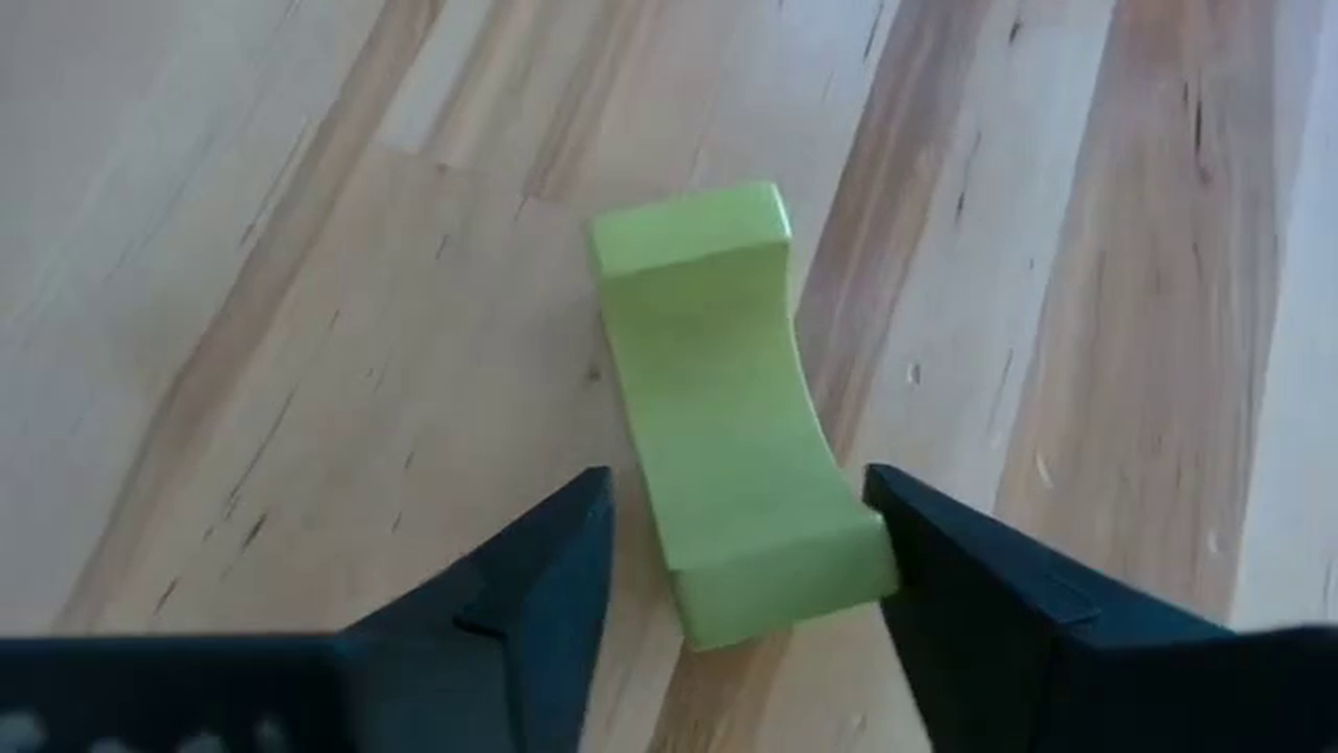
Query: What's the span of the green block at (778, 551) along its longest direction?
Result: I'd guess 6 cm.
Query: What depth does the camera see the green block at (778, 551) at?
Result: 9 cm.
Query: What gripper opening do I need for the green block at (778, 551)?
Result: I'd say 3 cm.
